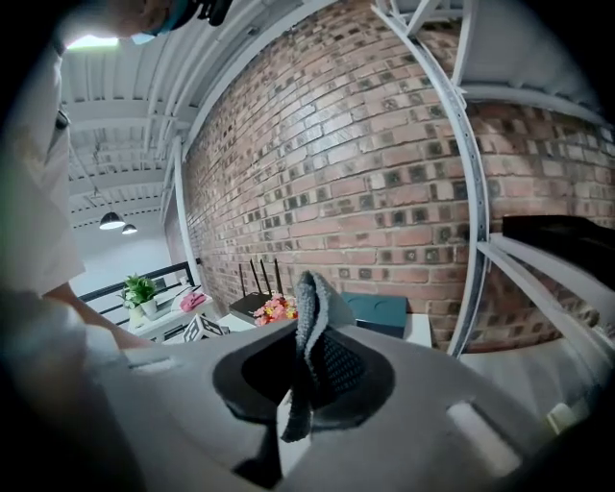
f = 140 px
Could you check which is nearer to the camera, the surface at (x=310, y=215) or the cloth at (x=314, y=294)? The cloth at (x=314, y=294)
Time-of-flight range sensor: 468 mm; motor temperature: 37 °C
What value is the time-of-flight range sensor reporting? The time-of-flight range sensor is reporting 468 mm.
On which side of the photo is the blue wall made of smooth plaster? The large wall in view is not blue plaster but reddish-brown brick.
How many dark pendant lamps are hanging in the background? Two lamps.
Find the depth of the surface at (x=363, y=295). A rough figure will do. 496 mm
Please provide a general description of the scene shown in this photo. The photo shows an indoor space with a large brick wall, a white ceiling and pale metal framing, seen through a wide-angle lens. A grey textured cloth stands out in the foreground near the gripper, while flowers, a green potted plant and other items rest on white surfaces behind it. Part of a person in light clothing is visible on the left.
